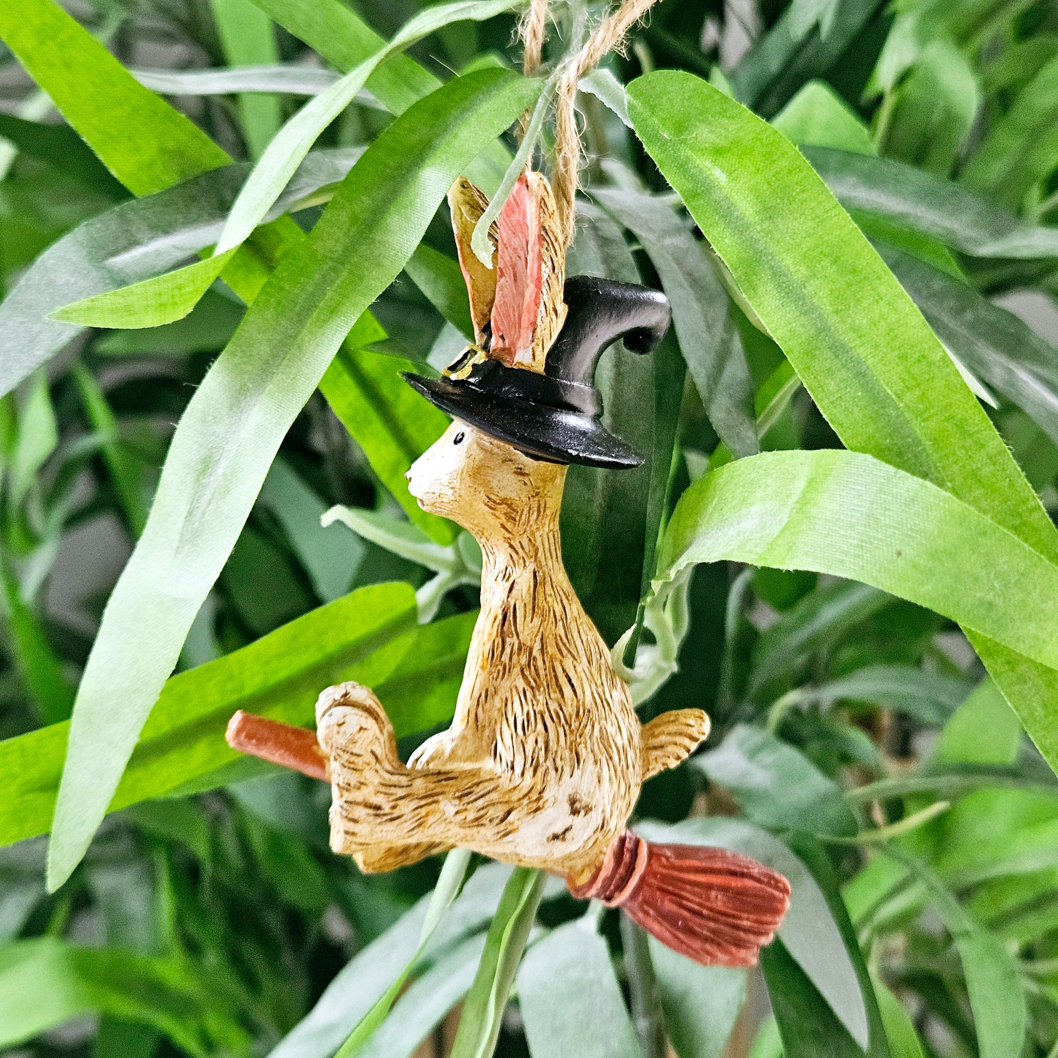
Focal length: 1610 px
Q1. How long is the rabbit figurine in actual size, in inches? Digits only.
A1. 3.3

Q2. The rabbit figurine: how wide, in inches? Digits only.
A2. 2.2

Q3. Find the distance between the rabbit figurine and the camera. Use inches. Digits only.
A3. 7.6

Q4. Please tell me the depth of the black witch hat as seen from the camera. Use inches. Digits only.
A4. 7.4

